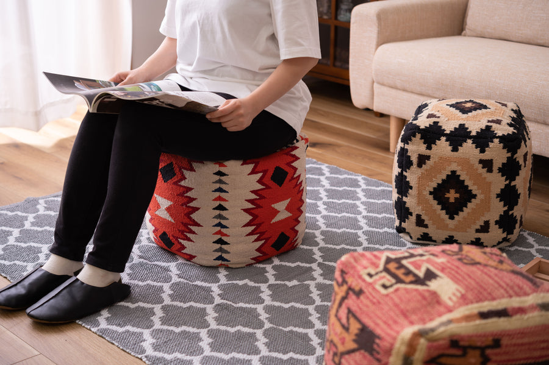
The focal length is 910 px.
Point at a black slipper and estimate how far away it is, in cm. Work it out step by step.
Position in the image: (75, 301)
Endpoints: (27, 314), (129, 288)
Apparent span = sqrt((129 - 27)**2 + (314 - 288)**2) = 105 px
True span ~ 24.0 cm
Depth = focal length * true span / apparent span = 910 * 24.0 / 105 = 208.0 cm
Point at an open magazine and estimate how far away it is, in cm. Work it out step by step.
Position in the image: (134, 92)
Endpoints: (47, 78), (224, 100)
Apparent span = sqrt((224 - 47)**2 + (100 - 78)**2) = 178 px
True span ~ 40.1 cm
Depth = focal length * true span / apparent span = 910 * 40.1 / 178 = 205.0 cm
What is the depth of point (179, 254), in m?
2.37
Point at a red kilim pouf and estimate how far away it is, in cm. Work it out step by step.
Position in the image: (230, 207)
Endpoints: (146, 220), (305, 195)
Apparent span = sqrt((305 - 146)**2 + (220 - 195)**2) = 161 px
True span ~ 40.3 cm
Depth = focal length * true span / apparent span = 910 * 40.3 / 161 = 227.8 cm
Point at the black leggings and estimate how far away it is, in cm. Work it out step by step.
Position in the image: (134, 172)
Endpoints: (55, 225), (268, 112)
Apparent span = sqrt((268 - 55)**2 + (225 - 112)**2) = 241 px
True span ~ 55.4 cm
Depth = focal length * true span / apparent span = 910 * 55.4 / 241 = 209.2 cm
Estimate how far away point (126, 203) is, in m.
2.03
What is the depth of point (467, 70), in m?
2.85
